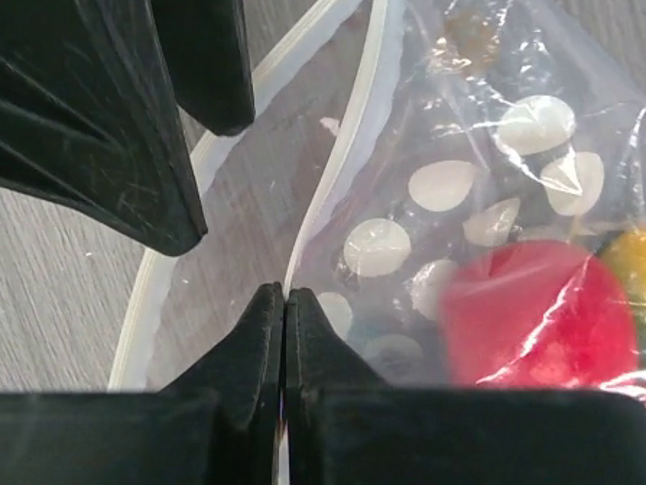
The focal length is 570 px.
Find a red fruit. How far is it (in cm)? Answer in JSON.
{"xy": [536, 313], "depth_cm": 22.5}
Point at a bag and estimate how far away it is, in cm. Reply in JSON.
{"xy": [505, 223], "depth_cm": 26.0}
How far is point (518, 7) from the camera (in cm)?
25.7
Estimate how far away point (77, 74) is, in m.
0.100
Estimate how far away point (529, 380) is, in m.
0.217
